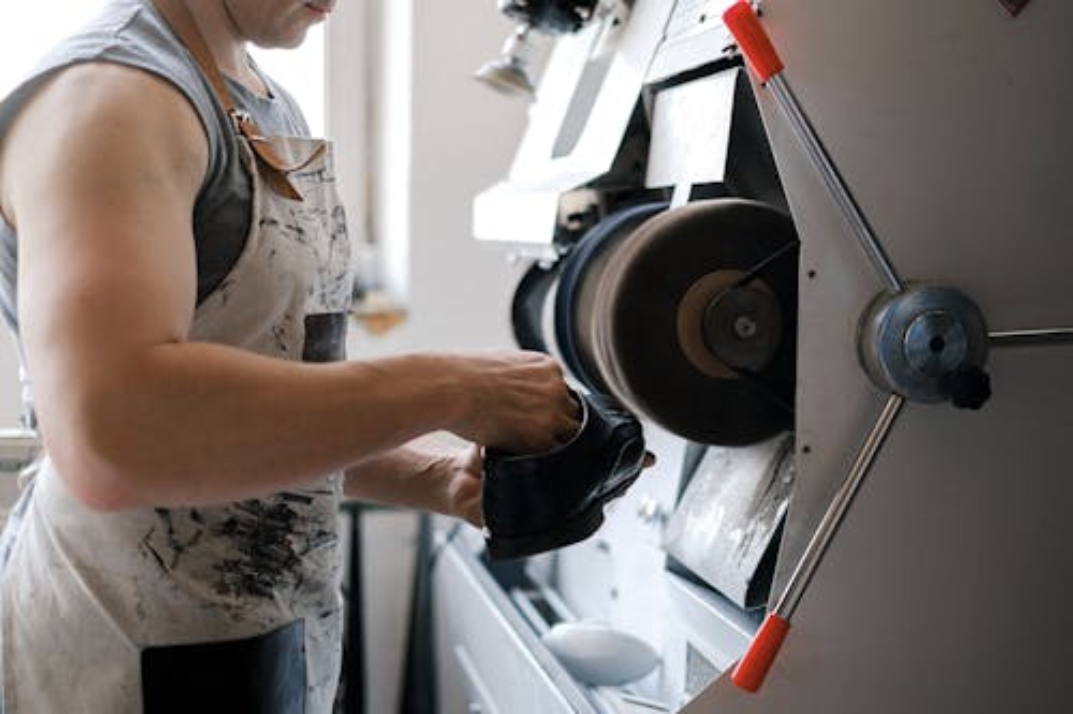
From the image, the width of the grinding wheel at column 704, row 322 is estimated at 0.6 feet.
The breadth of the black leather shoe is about 0.3 feet.
